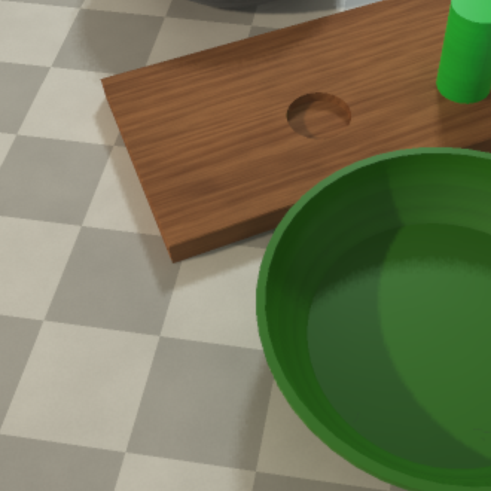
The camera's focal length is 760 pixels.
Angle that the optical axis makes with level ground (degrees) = 55
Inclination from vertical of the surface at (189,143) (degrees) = 90
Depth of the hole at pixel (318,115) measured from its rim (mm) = 5
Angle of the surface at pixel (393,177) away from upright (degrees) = 22
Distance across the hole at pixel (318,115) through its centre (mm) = 27
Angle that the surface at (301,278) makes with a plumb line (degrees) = 39
